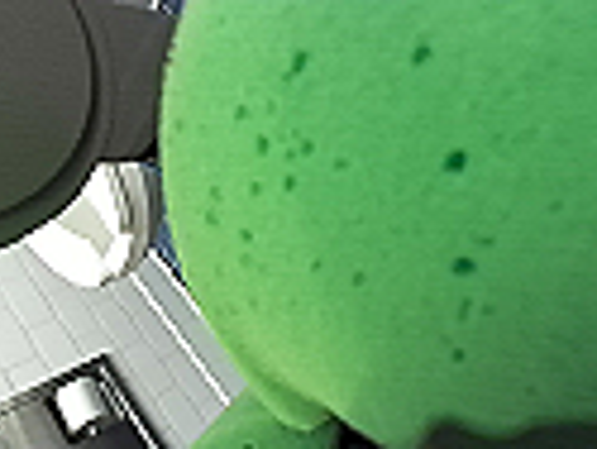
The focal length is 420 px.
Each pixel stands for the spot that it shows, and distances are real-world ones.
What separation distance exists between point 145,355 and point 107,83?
1.08 metres

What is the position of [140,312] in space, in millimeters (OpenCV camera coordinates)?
(-443, 250, 1191)

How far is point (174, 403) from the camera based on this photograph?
3.471ft

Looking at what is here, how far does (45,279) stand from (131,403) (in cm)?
42.8

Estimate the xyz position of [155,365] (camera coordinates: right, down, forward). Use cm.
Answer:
(-37.5, 37.1, 110.6)

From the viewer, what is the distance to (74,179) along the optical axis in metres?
0.16

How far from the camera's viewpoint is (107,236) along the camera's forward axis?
0.82 m

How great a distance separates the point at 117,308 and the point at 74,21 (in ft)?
3.77

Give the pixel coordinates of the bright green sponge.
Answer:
[451, 207]

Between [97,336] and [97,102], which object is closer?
[97,102]

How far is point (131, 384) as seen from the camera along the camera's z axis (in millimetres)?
1058

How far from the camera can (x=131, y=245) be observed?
0.72 meters

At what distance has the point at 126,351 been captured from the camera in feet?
3.64

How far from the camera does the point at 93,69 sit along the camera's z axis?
0.16 meters

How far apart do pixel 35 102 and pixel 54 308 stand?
115.3 cm

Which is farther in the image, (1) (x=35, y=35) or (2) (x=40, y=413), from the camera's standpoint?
(2) (x=40, y=413)

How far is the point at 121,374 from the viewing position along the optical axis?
3.502ft

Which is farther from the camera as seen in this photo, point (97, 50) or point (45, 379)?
point (45, 379)
